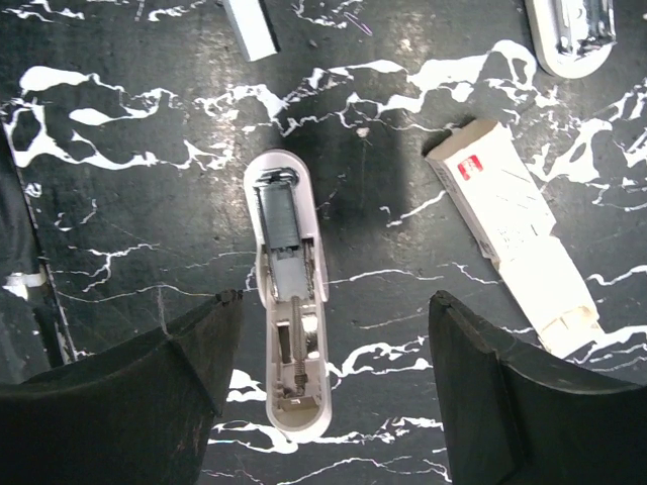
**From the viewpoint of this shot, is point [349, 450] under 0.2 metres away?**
No.

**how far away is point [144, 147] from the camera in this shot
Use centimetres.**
18.8 centimetres.

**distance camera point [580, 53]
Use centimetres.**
16.0 centimetres.

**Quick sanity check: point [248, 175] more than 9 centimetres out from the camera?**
Yes.

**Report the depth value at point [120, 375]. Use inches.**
3.1 inches.

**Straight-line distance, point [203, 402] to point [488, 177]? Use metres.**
0.127 metres.

